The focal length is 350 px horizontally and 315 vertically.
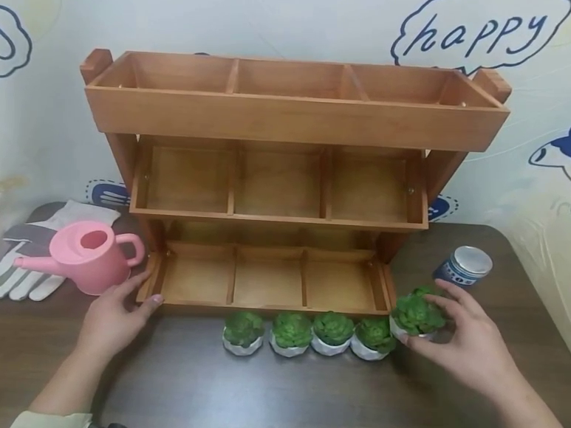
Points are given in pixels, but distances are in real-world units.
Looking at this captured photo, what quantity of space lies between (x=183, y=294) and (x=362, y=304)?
0.319 m

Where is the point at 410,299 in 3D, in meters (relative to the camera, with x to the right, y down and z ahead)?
(0.178, 0.136, 0.512)

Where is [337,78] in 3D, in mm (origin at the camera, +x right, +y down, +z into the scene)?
(62, -181, 432)

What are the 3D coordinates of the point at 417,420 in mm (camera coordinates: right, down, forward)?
(189, 330, 509)

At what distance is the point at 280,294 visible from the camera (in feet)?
2.039

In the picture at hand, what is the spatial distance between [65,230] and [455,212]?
743 mm

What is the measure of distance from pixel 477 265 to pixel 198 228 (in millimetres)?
515

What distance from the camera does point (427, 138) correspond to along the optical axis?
35.1 cm

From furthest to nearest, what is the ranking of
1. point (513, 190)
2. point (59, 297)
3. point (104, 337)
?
point (513, 190)
point (59, 297)
point (104, 337)

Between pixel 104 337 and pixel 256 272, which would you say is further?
pixel 256 272

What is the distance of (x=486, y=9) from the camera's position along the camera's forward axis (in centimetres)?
41.1

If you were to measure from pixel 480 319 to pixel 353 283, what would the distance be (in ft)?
0.741

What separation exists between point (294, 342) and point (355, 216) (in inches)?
8.96

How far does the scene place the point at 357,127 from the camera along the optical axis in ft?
1.131

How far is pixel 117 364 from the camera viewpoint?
0.512m

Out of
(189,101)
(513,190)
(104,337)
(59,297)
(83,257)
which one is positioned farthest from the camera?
(513,190)

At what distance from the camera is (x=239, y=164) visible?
1.726 ft

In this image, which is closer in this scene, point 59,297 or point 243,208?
point 243,208

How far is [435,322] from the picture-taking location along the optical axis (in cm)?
50.0

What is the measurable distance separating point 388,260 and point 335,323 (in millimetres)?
173

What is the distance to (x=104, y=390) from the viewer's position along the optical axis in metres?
0.482

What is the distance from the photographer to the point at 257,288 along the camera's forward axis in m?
0.630
